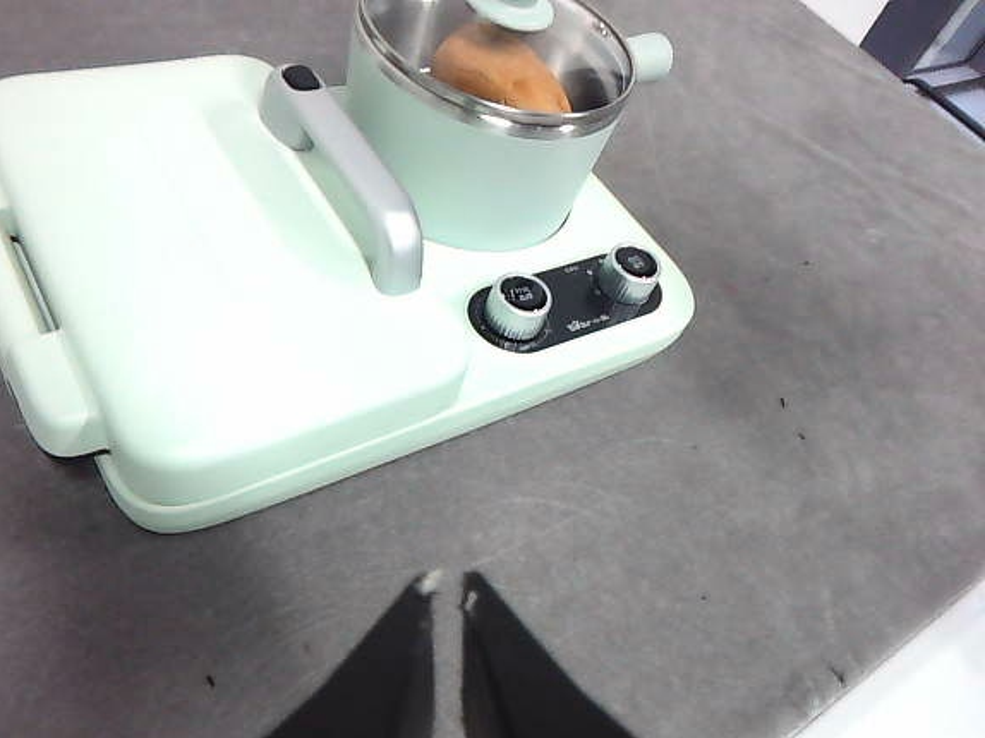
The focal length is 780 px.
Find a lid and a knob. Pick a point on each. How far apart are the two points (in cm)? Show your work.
Lid: at (579, 47), depth ~ 44.8 cm
Knob: at (517, 304), depth ~ 42.1 cm
Difference in the image plane ~ 15.5 cm
Depth difference = 44.8 - 42.1 = 2.7 cm
Straight-line distance = sqrt(difference in the image plane**2 + depth difference**2) = sqrt(15.5**2 + 2.7**2) = 15.7 cm
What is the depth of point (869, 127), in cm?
78.2
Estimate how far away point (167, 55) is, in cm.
57.9
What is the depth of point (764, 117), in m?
0.743
